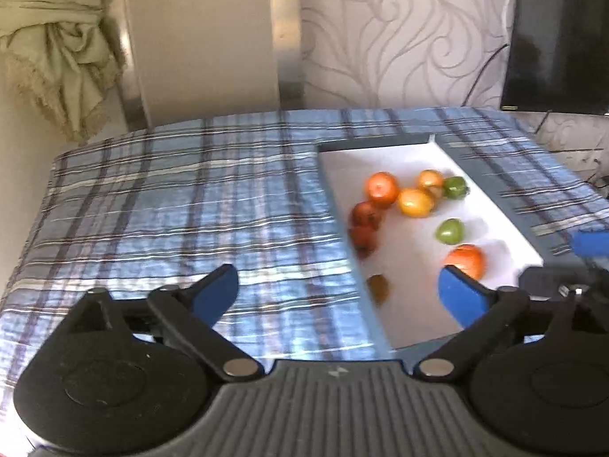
Going straight from the white shallow tray at (x=412, y=316) to the blue plaid cloth at (x=139, y=212) covers 352 mm.
The span of the yellow fruit at (x=415, y=202) from edge to edge is 40 mm.
